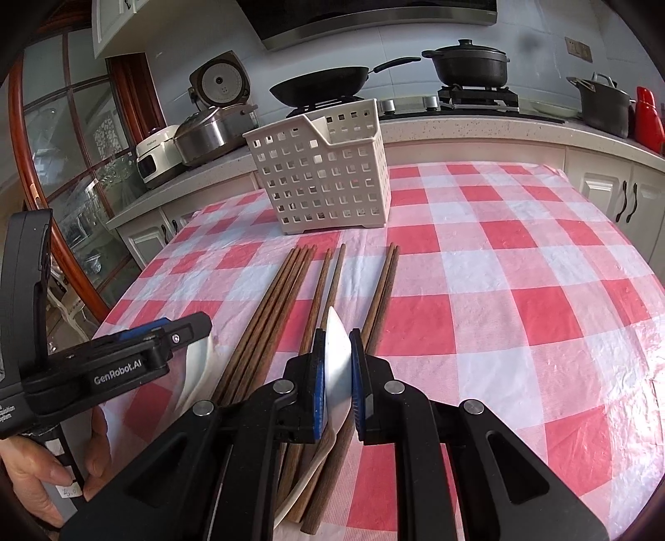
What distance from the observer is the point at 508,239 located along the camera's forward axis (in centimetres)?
22.5

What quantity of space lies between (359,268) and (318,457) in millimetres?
172

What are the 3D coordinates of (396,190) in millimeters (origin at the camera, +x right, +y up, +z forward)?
(97, 133, 380)

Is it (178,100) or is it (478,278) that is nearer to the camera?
(478,278)

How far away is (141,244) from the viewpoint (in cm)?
80.5

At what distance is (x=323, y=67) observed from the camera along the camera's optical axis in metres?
0.79

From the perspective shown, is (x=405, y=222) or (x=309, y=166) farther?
(x=405, y=222)

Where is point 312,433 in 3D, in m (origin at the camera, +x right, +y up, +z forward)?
(-0.006, -0.046, 0.064)

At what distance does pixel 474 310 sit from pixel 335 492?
15.8 centimetres

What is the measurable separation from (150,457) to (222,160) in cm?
73.1

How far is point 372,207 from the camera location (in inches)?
11.16

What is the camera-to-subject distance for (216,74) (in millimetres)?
739

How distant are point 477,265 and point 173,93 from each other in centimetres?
152.2

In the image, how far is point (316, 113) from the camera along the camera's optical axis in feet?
0.95

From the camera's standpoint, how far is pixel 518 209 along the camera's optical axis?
0.26 meters

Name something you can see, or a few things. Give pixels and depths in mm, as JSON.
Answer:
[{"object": "white spoon", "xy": [339, 366], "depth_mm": 102}, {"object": "chopsticks", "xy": [287, 308], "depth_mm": 225}, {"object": "black wok", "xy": [320, 85], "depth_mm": 542}]

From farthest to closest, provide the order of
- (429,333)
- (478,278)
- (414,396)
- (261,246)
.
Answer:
(261,246) > (478,278) > (429,333) > (414,396)

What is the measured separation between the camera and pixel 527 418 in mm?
101
